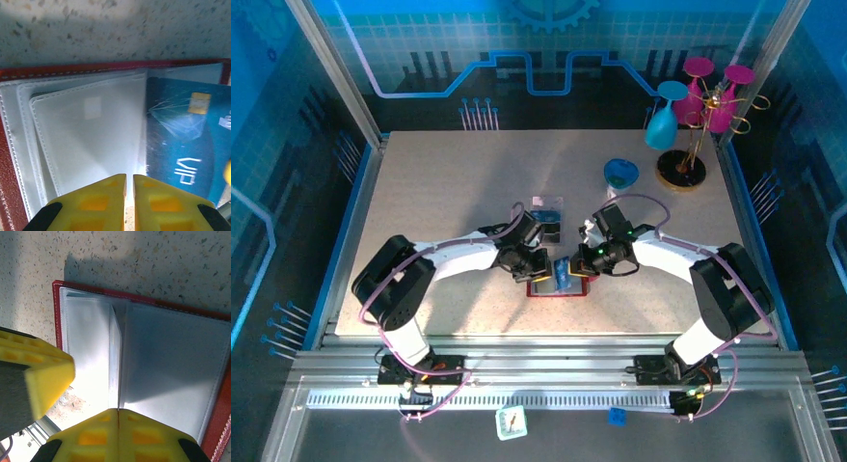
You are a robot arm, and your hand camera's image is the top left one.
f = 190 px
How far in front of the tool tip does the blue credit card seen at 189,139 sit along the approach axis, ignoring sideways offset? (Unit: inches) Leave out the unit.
0.8
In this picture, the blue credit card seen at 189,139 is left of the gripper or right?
right
